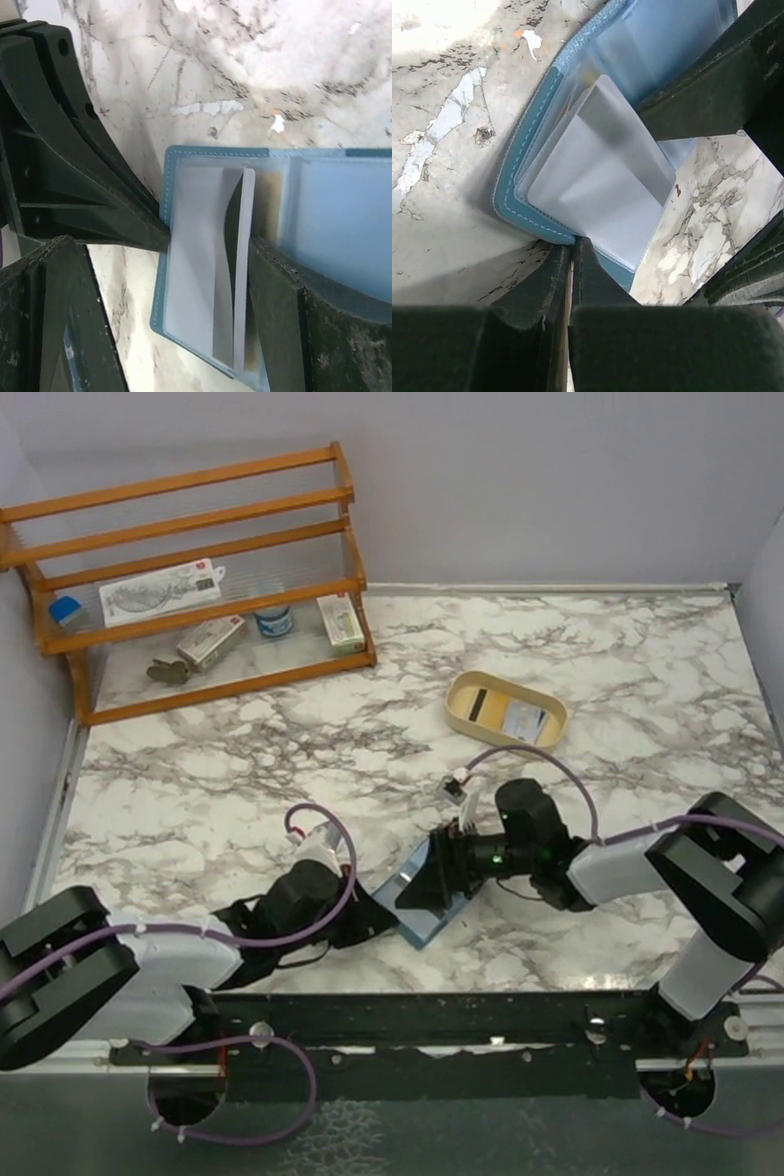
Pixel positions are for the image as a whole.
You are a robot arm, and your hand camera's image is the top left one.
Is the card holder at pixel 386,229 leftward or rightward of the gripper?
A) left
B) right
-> B
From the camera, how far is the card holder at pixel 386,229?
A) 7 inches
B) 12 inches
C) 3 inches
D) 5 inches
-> D
